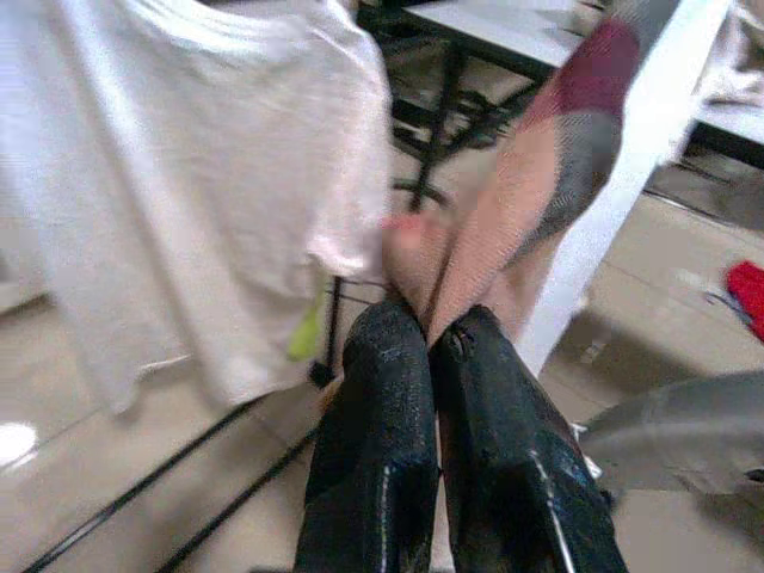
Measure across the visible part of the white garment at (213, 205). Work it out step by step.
Real size ≈ 34.3 cm
Endpoints: (24, 205), (387, 205)
Apparent size = 387 - 24 = 363 px
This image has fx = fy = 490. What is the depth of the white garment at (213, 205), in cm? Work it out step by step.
Depth = focal length × real size / apparent size = 490 × 34.3 / 363 = 46.3 cm
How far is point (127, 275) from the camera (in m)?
0.553
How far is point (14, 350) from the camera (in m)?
0.944
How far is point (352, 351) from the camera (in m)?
0.075
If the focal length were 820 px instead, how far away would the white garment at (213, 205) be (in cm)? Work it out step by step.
Depth = focal length × real size / apparent size = 820 × 34.3 / 363 = 77.5 cm
